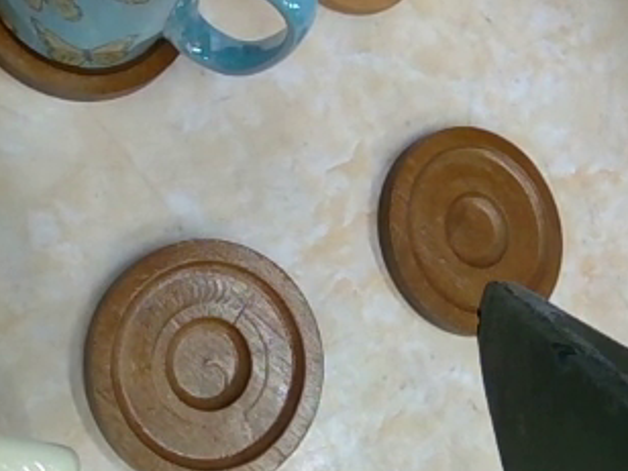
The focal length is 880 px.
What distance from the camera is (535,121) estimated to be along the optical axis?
1.677 feet

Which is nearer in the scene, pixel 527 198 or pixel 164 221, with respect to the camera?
pixel 164 221

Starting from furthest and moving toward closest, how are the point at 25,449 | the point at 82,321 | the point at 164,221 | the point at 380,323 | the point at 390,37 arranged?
the point at 390,37 → the point at 380,323 → the point at 164,221 → the point at 82,321 → the point at 25,449

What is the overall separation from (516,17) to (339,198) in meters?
0.169

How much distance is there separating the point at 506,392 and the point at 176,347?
0.260 m

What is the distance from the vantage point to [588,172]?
0.524 meters

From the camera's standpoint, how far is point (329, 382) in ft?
1.391

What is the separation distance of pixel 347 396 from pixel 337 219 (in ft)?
0.281

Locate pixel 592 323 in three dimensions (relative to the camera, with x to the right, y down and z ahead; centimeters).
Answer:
(15.2, 4.8, 50.7)

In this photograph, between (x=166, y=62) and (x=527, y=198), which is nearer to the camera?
(x=166, y=62)

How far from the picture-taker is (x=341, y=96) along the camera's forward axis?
45.2 cm

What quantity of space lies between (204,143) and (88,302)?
0.093 meters

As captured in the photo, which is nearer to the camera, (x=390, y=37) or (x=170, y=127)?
(x=170, y=127)

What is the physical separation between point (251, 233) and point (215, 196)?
25mm

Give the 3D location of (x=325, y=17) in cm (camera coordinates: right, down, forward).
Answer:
(0.5, -11.3, 45.5)

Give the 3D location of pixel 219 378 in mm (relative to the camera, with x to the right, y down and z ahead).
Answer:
(-43, 63, 391)

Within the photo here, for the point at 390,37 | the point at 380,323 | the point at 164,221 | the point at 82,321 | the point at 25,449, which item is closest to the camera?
the point at 25,449

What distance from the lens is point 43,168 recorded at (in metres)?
0.374

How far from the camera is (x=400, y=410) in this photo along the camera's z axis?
440mm

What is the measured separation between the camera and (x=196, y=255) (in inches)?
15.37

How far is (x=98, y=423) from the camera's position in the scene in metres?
0.362

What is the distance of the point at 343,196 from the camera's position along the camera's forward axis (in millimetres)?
444
